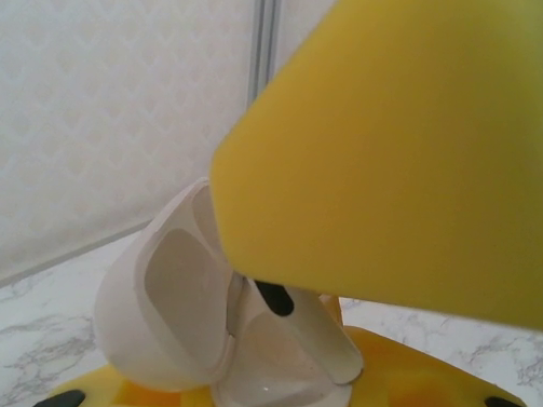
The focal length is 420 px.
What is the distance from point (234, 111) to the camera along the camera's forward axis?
2.710ft

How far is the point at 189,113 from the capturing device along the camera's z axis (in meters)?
0.735

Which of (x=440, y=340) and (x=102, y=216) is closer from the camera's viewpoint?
(x=440, y=340)

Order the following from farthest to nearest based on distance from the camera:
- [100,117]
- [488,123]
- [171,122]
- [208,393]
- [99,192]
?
[171,122], [99,192], [100,117], [208,393], [488,123]

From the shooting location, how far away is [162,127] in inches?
27.49

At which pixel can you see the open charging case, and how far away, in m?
(262,388), 0.070 m

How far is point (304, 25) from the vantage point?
2.470ft

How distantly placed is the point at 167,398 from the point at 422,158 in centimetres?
6.2

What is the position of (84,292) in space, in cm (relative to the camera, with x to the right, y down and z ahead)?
(-24.2, 11.5, 54.5)

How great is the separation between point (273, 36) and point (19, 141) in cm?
47.0

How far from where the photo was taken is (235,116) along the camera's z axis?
2.734 ft

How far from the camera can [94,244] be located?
0.651m

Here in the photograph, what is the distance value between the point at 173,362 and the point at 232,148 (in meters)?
0.036

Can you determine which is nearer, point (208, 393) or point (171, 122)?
point (208, 393)

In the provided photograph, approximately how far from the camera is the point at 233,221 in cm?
4.7

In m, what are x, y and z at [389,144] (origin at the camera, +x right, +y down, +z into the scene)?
(0.009, -0.004, 0.032)

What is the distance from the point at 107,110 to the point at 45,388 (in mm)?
370

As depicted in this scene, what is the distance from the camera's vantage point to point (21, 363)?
17.26 inches
